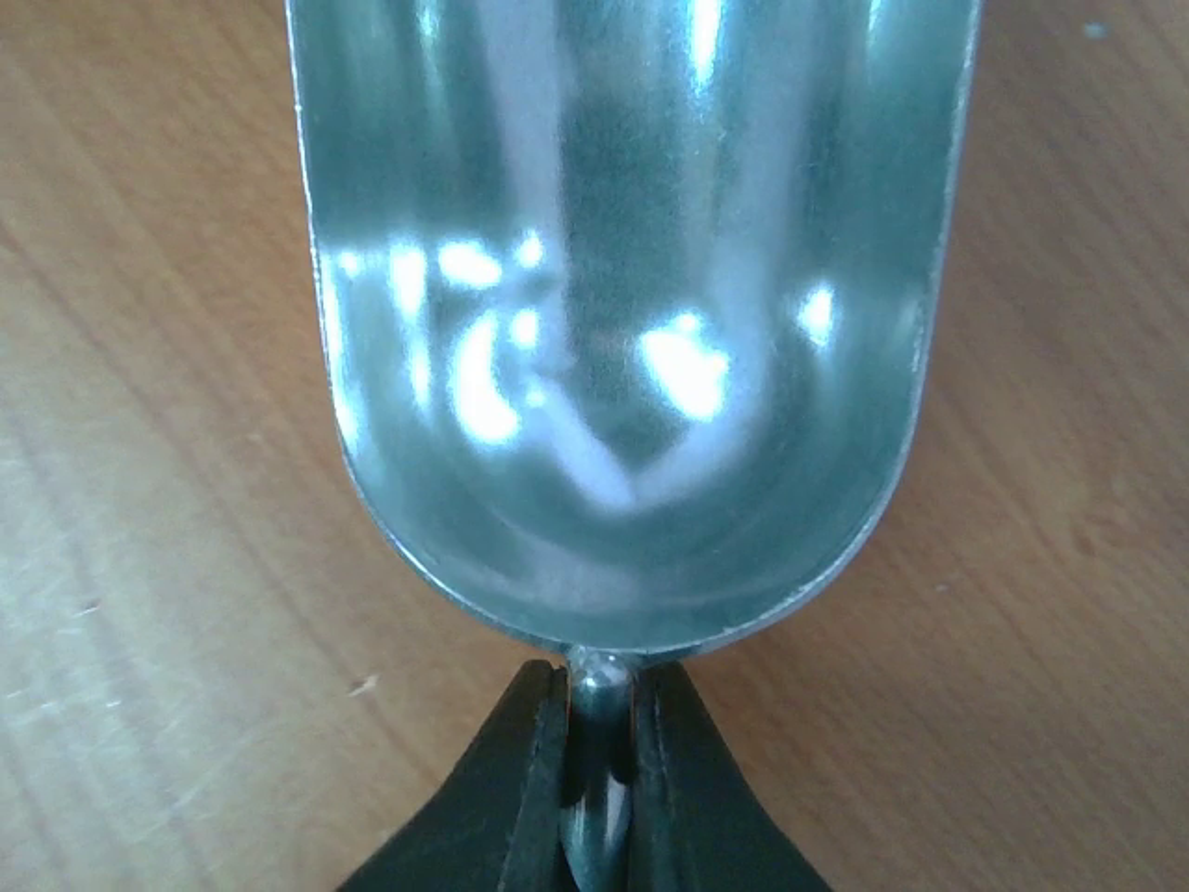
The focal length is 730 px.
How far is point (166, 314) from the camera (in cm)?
10.9
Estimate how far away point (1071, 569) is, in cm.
10.7
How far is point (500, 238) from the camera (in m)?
0.11
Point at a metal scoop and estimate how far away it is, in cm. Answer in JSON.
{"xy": [628, 236], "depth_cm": 10.6}
